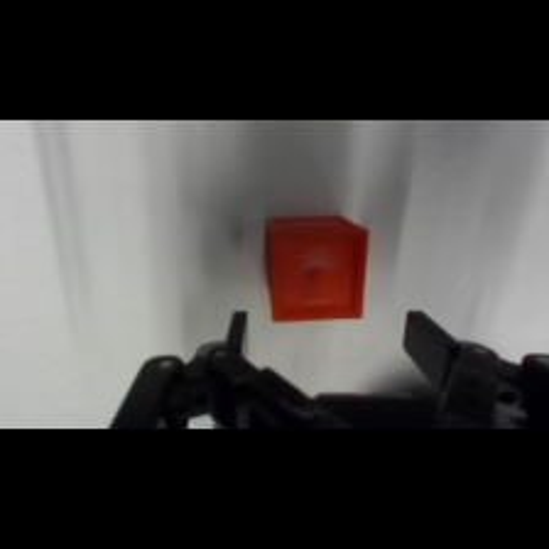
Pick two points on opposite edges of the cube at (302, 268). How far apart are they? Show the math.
Actual size ≈ 5.4 cm
Edge pixels: (268, 268), (363, 268)
Size in pixels = 363 - 268 = 95 px
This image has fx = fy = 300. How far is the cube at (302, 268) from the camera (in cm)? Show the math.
Depth = focal length × actual size / size in pixels = 300 × 5.4 / 95 = 17.1 cm
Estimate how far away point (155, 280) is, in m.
0.216
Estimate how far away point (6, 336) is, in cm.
22.3
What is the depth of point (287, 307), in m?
0.175
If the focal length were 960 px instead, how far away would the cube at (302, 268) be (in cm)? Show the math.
Depth = focal length × actual size / size in pixels = 960 × 5.4 / 95 = 54.6 cm
